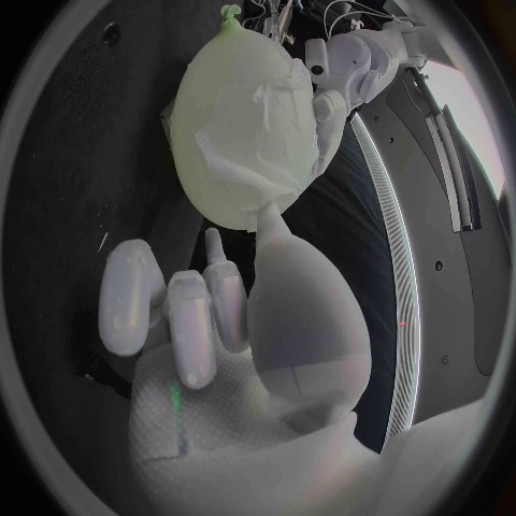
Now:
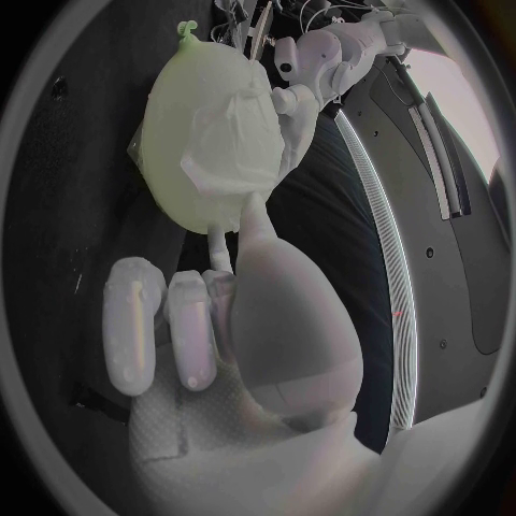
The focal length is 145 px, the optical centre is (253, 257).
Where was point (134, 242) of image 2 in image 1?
[161, 215]
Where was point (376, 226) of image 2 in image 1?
[387, 233]
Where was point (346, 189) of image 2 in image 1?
[359, 193]
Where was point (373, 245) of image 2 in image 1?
[383, 252]
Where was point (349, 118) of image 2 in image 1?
[365, 122]
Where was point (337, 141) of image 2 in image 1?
[352, 144]
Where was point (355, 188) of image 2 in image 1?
[368, 193]
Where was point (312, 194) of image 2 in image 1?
[325, 194]
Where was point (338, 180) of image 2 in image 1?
[351, 183]
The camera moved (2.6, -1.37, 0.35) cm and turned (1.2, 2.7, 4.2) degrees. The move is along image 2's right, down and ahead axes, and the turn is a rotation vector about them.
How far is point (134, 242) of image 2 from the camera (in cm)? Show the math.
Match in image 1: (161, 215)
Lens distortion: too large to triangulate
Estimated depth ≈ 14.3 cm
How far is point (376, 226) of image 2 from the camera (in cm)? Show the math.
Match in image 1: (387, 233)
Lens distortion: too large to triangulate
Estimated depth ≈ 120.4 cm
